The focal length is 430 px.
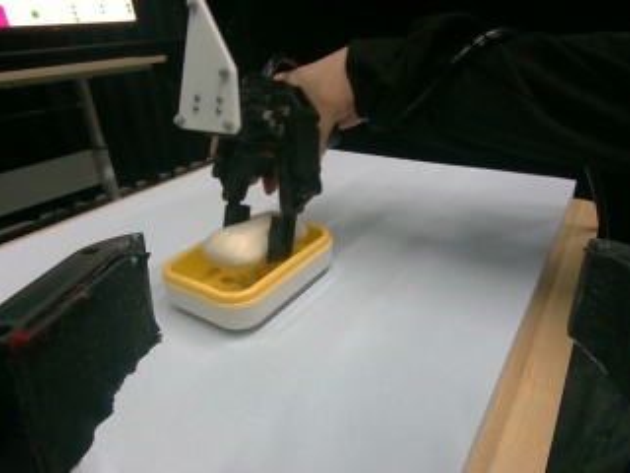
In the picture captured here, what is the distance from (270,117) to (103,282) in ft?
0.834

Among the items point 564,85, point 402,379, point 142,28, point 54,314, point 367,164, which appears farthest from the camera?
point 142,28

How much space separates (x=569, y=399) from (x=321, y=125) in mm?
271

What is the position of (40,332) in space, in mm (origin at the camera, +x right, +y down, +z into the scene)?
(-40, 14, 63)

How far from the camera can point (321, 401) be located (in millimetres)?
256

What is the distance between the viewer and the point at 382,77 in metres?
0.342

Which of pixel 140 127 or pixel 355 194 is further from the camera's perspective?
pixel 140 127

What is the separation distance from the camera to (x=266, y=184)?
38.7 cm

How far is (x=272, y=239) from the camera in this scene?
337 millimetres

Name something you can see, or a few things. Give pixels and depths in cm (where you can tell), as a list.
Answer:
- dish (241, 290)
- soap (231, 241): 32.9 cm

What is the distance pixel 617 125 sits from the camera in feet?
0.934

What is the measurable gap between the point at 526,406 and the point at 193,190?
1.596 ft

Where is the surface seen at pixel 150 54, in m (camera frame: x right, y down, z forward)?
(-0.504, -0.559, 1.312)

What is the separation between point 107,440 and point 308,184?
20.5 cm

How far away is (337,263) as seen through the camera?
0.399m

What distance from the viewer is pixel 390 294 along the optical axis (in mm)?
349

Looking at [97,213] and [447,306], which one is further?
[97,213]

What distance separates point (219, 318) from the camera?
308 mm
